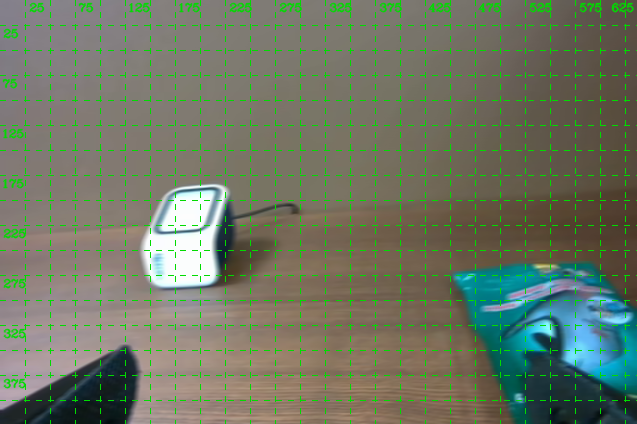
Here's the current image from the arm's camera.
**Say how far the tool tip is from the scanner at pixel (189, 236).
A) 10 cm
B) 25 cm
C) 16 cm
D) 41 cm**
D) 41 cm

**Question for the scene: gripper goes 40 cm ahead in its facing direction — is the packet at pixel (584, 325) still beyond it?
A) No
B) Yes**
A) No

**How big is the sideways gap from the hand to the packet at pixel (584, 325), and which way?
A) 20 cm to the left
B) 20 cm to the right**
B) 20 cm to the right

